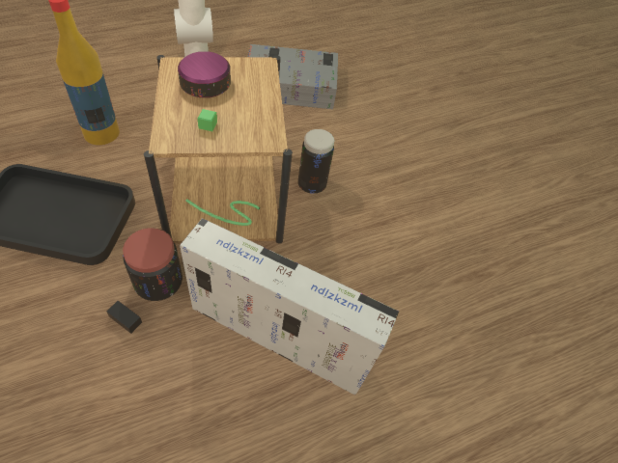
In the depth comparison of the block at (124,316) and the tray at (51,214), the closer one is the block.
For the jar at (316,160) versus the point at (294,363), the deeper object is the jar at (316,160).
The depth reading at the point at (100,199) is 35 in.
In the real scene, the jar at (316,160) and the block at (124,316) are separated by 17 in, point to point.
